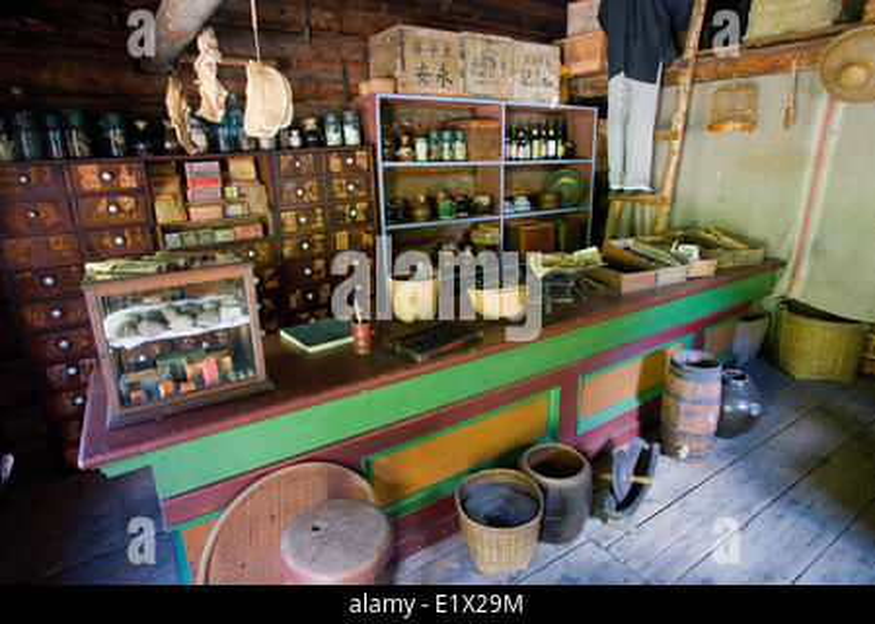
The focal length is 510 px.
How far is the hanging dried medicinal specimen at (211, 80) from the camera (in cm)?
210.0
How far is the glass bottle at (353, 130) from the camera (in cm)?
380.1
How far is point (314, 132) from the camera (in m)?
3.680
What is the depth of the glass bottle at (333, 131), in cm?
375.0
